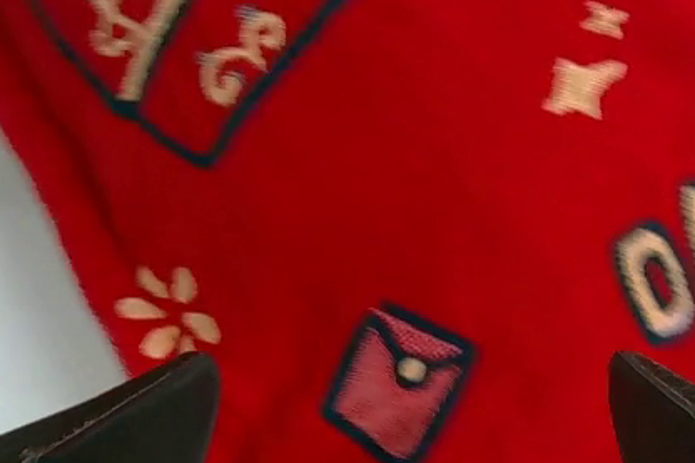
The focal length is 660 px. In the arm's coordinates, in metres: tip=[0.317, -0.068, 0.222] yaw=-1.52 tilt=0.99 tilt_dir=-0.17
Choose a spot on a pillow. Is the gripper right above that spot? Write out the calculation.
Pillow: at (408, 149)
Going straight down, the gripper lands at: (360, 357)
Error right in the picture ~ 0.011 m
Error up in the picture ~ 0.064 m
Picture right, in the arm's axes = (cos(yaw), sin(yaw)) = (cos(-1.52), sin(-1.52)) = (0.051, -0.999)
Picture up, in the arm's axes = (-sin(yaw), cos(yaw)) = (0.999, 0.051)
Move = error right * picture right + error up * picture up = 0.011 * (0.051, -0.999) + 0.064 * (0.999, 0.051) = (0.064, -0.008) m
Target = tip + move = (0.317, -0.068) + (0.064, -0.008) = (0.381, -0.076) m
Length of the move = sqrt(0.064**2 + (-0.008)**2) = 0.064 m
Lined up (within 0.02 m)? 0.064 >= 0.02, so no
